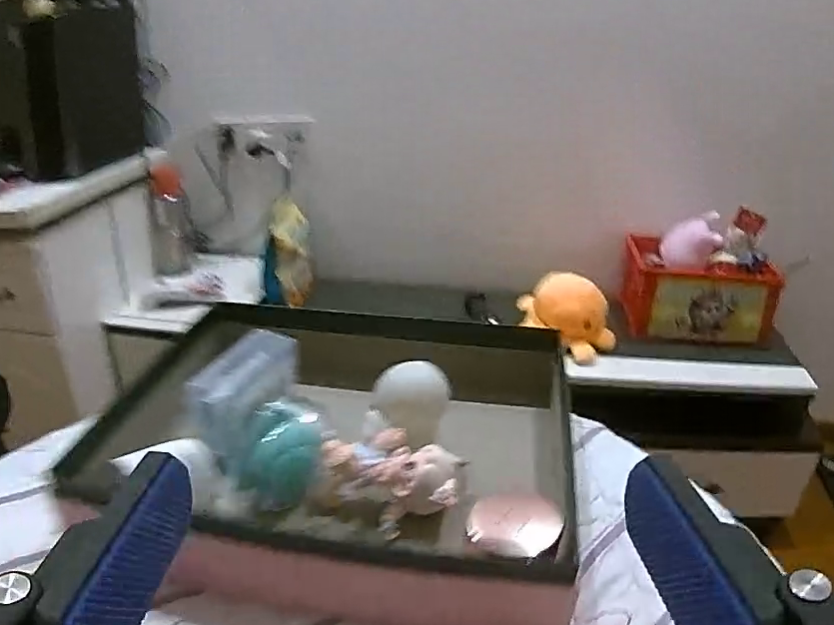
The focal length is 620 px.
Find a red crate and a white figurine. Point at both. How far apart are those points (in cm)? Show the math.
Red crate: pixel (701, 299), depth ≈ 114.1 cm
White figurine: pixel (413, 391), depth ≈ 36.2 cm
Offset across the image ≈ 59.7 cm
Depth offset = 114.1 - 36.2 = 77.9 cm
Total distance = sqrt(offset across the image^2 + depth offset^2) = sqrt(59.7^2 + 77.9^2) = 98.1 cm
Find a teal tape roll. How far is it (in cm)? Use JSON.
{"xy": [283, 441], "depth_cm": 34.0}
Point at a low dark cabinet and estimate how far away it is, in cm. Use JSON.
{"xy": [695, 381], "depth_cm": 104.4}
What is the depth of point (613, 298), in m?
1.373
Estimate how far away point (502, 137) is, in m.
1.295
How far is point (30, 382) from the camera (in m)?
1.112
